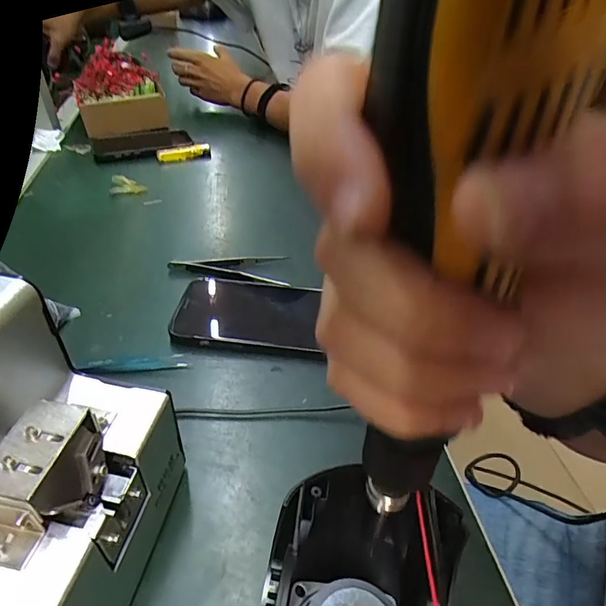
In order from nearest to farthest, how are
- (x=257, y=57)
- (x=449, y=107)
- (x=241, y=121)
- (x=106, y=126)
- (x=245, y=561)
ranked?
(x=449, y=107) < (x=245, y=561) < (x=106, y=126) < (x=241, y=121) < (x=257, y=57)

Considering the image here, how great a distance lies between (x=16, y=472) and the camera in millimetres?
173

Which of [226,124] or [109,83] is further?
[226,124]

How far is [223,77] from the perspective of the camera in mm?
795

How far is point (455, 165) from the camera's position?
0.274 ft

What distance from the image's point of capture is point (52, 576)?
0.171 metres

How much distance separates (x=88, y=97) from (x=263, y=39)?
47.8 cm

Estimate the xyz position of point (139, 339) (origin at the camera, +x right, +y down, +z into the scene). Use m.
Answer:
(-0.142, 0.031, 0.382)

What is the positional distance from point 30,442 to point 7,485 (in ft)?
0.062

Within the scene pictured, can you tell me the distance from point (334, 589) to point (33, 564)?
4.84 inches

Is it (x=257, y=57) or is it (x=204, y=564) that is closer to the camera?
(x=204, y=564)

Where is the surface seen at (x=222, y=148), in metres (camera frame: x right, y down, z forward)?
(-0.152, -0.289, 0.827)

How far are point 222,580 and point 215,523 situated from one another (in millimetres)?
30

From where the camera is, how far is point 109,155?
650 mm

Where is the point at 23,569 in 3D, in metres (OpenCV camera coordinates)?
(-0.109, 0.104, 0.172)

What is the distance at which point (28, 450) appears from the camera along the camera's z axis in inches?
7.12

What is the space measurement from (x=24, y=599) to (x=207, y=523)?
111 mm

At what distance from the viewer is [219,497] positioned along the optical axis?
27.5cm

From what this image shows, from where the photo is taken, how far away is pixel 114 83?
0.739 m

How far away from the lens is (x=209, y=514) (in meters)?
0.267

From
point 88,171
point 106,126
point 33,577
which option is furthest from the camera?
point 106,126

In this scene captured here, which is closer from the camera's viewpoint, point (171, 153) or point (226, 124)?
point (171, 153)

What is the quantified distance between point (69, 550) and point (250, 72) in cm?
132.0
